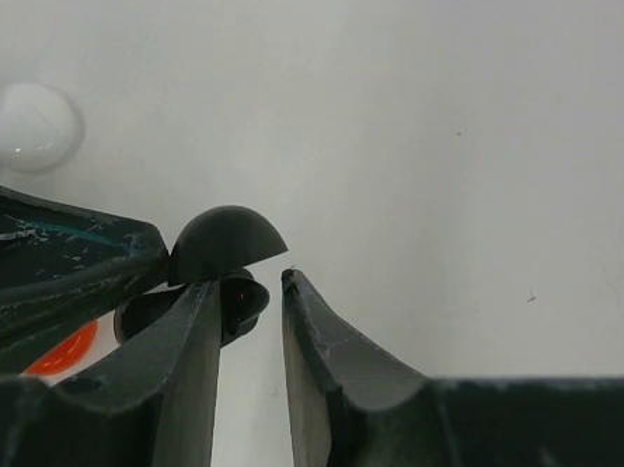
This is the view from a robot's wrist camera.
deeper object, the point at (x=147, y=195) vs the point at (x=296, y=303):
The point at (x=147, y=195)
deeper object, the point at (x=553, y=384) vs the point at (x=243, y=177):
The point at (x=243, y=177)
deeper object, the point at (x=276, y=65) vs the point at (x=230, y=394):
The point at (x=276, y=65)
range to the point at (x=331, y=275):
30.5 cm
